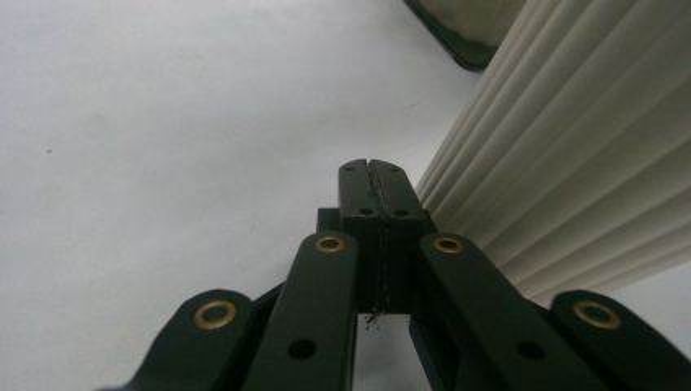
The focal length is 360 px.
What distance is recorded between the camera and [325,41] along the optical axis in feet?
0.605

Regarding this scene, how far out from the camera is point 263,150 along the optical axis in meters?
0.142

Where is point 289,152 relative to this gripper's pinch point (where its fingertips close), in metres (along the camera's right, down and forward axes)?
(-0.033, -0.020, 0.032)

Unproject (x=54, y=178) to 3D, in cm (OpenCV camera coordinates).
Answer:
(-10.2, -0.6, 12.2)

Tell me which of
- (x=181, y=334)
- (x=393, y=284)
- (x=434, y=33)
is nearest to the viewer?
(x=181, y=334)

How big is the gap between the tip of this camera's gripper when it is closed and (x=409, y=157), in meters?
0.047

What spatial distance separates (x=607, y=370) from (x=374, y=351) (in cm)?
6.9

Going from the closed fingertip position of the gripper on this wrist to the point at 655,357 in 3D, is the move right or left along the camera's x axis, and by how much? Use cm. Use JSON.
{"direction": "right", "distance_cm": 3.4}

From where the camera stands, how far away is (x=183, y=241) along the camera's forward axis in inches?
4.62

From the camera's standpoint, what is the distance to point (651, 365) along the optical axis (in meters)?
0.049

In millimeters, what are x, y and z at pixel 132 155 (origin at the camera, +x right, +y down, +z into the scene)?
(-80, -15, 132)

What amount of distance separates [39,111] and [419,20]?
191mm

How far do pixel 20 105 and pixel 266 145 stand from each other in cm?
9.5

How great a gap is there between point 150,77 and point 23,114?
0.155 ft

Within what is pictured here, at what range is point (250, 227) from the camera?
0.406 ft

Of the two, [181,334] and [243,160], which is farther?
[243,160]

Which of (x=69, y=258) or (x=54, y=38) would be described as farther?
(x=54, y=38)

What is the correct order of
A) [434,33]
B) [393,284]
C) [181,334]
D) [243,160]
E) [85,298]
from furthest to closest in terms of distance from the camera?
[434,33] > [243,160] > [85,298] > [393,284] > [181,334]

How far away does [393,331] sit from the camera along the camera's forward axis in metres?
0.112

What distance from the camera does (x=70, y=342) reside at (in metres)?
0.097

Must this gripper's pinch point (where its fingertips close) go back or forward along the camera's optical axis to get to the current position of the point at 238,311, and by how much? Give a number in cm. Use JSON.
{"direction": "back", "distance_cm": 5.2}

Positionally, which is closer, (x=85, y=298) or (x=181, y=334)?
(x=181, y=334)

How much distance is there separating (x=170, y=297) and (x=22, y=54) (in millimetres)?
131

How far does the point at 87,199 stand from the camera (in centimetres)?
12.0

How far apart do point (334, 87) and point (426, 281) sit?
0.394 ft

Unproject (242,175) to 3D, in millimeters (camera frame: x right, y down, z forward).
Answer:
(-39, -8, 134)

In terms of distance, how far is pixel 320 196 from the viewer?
0.442ft
